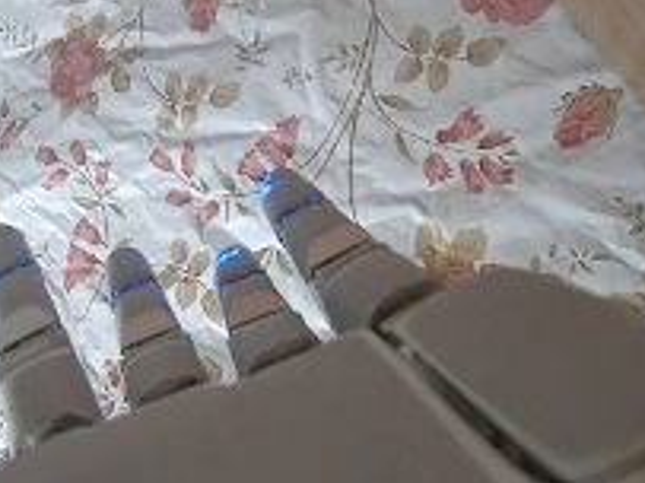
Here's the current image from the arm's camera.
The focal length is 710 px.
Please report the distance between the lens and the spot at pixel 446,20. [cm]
Close to 52.7 centimeters.

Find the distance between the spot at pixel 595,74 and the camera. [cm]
Around 52.2 centimeters.

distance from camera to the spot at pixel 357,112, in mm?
Roughly 525 millimeters.

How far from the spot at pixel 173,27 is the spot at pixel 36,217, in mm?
It's about 183 millimeters.

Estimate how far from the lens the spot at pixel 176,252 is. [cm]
I'd say 54.0 centimeters.

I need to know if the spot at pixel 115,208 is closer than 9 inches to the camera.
No.

